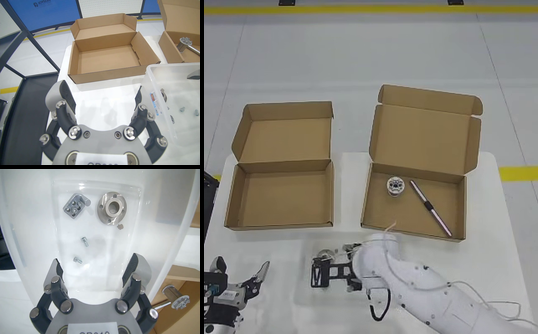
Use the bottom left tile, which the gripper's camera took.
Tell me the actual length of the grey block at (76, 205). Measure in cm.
4.6

